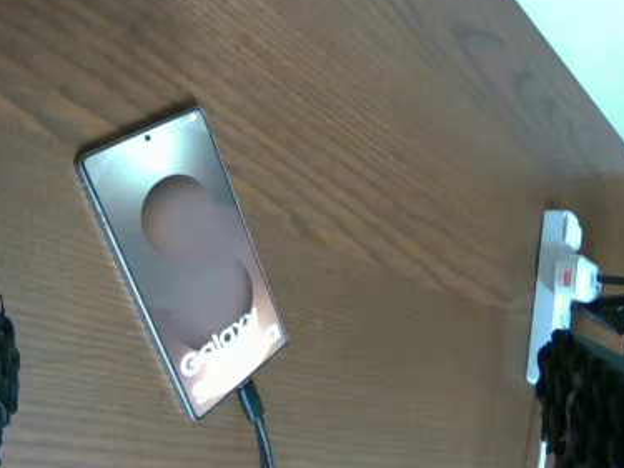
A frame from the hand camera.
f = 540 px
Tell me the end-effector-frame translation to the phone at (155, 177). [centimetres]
left 7.1, down 5.7 and forward 18.3
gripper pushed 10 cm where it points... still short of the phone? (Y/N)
Y
